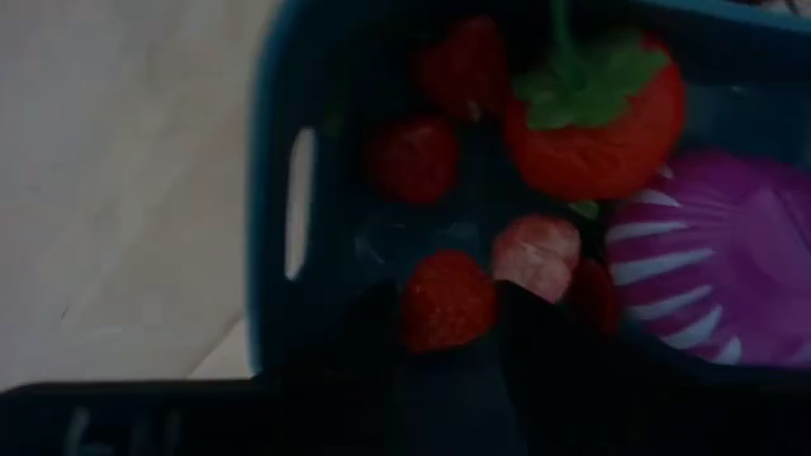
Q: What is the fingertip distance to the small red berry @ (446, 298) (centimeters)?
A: 1.2cm.
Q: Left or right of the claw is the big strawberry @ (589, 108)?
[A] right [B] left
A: A
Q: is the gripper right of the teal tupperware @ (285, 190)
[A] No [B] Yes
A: B
